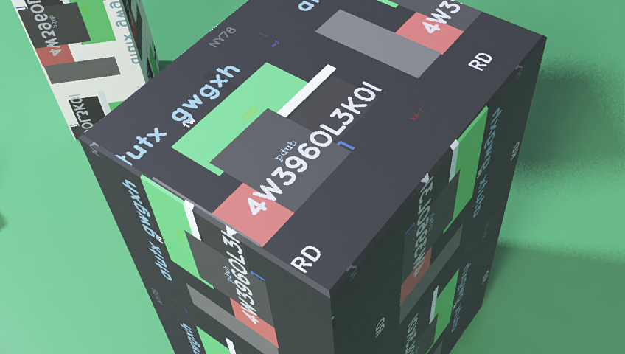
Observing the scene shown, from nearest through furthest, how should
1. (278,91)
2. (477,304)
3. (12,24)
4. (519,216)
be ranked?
(278,91)
(477,304)
(519,216)
(12,24)

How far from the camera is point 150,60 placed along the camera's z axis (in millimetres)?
327

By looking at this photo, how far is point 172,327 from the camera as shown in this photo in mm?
212

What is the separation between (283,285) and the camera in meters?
0.137

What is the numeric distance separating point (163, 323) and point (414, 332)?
0.074 metres

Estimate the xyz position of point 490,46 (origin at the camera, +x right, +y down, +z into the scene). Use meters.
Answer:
(0.040, -0.029, 0.164)

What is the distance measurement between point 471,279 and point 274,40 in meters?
0.099

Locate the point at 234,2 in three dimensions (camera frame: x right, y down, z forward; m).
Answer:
(-0.040, -0.089, 0.379)

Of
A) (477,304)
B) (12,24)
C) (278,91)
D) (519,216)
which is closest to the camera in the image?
(278,91)

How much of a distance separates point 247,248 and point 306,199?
1.5 centimetres

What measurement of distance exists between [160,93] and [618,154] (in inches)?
8.34

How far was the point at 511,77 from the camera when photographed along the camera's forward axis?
158 mm

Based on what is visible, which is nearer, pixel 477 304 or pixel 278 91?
pixel 278 91

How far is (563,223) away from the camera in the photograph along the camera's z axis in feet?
0.925

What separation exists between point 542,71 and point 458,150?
20.4 centimetres

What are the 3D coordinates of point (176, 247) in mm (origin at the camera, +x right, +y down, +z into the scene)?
(-30, 15, 162)

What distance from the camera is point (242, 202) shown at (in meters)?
0.140

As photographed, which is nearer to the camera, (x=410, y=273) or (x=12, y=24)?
(x=410, y=273)

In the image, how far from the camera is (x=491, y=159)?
176 millimetres

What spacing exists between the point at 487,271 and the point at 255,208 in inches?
4.80

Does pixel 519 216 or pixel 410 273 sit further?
pixel 519 216

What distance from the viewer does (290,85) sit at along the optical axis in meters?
0.160

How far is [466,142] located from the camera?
152mm
